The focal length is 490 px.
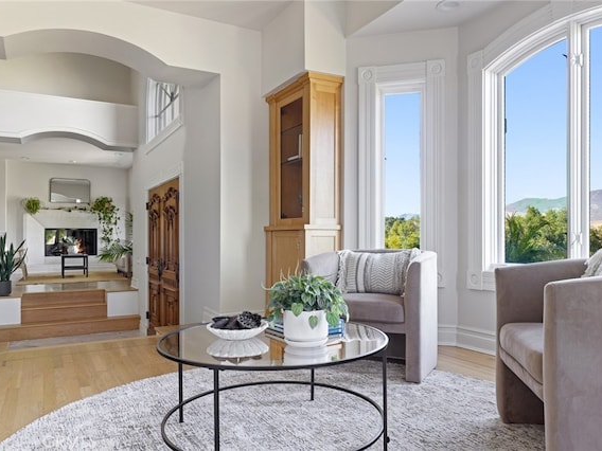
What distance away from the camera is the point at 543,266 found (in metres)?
2.32

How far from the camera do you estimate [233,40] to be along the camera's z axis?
465 cm

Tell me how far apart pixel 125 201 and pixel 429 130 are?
10.2 meters

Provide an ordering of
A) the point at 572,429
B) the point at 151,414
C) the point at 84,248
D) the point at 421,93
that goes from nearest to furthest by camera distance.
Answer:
1. the point at 572,429
2. the point at 151,414
3. the point at 421,93
4. the point at 84,248

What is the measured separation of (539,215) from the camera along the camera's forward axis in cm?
345

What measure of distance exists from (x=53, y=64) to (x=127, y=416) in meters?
7.25

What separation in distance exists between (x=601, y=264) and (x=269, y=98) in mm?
3261

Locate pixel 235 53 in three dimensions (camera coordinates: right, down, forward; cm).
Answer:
(-61, -162, 466)

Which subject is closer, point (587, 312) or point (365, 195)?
point (587, 312)

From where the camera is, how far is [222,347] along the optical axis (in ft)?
6.22

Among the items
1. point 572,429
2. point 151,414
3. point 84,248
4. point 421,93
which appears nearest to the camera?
point 572,429

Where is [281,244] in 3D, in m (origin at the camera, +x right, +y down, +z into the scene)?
(-0.17, 0.16, 4.39)

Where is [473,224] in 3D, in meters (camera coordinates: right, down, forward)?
(1.32, 0.00, 3.75)

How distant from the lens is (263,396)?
2.58 m

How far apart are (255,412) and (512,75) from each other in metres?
2.99

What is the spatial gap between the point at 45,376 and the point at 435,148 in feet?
10.5

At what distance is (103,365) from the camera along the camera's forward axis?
3.30 meters

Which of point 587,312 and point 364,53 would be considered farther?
point 364,53

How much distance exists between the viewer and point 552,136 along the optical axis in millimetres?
3367

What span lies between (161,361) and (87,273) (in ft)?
29.2

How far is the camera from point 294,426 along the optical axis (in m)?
2.19

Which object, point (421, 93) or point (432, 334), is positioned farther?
point (421, 93)

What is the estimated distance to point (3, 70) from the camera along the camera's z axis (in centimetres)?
756
